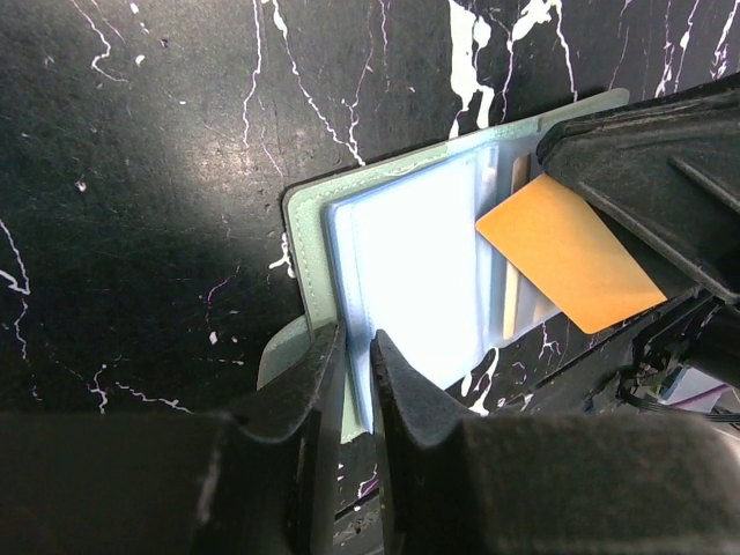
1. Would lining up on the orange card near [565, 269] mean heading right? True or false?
True.
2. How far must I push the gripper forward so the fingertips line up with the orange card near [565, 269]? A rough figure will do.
About 4 centimeters along the axis.
